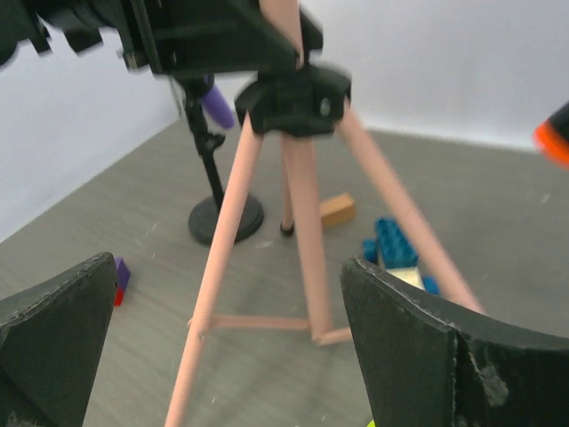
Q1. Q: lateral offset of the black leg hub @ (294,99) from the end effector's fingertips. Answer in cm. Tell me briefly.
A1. 3.5 cm to the right.

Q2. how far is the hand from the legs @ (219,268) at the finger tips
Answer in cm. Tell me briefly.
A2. 10.5 cm in a straight line.

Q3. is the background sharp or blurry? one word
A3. blurry

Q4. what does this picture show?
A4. a gripper's view of a pinkish tripod-like stand with a black hub on a grey surface, with a black stand with a purple top and some small colorful blocks around it.

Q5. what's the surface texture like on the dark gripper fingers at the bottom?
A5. they have fine ridges or lines running across them.

